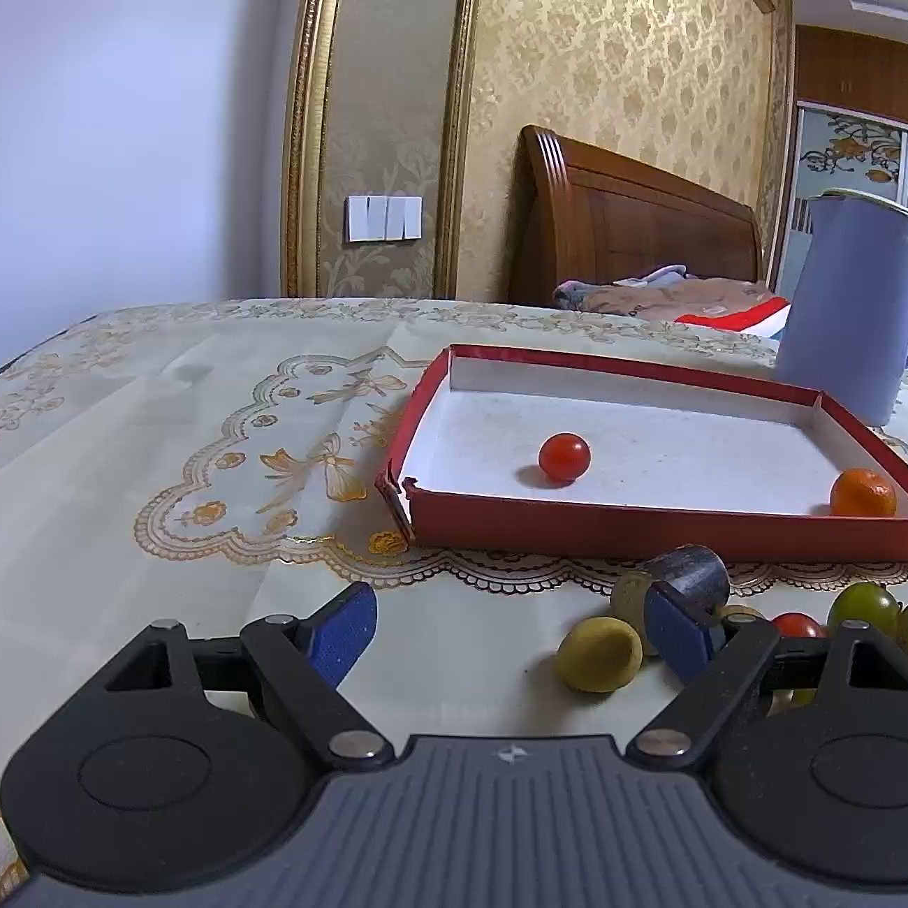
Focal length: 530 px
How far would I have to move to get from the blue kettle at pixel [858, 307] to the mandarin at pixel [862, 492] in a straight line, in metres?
0.27 metres
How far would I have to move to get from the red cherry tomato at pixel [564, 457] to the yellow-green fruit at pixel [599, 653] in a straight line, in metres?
0.13 metres
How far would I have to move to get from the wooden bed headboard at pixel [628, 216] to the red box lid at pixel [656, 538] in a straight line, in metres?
1.46 metres
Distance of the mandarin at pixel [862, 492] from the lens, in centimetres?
25 centimetres
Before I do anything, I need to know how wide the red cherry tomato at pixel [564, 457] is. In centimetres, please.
3 centimetres
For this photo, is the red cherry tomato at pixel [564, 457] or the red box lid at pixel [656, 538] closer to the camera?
The red box lid
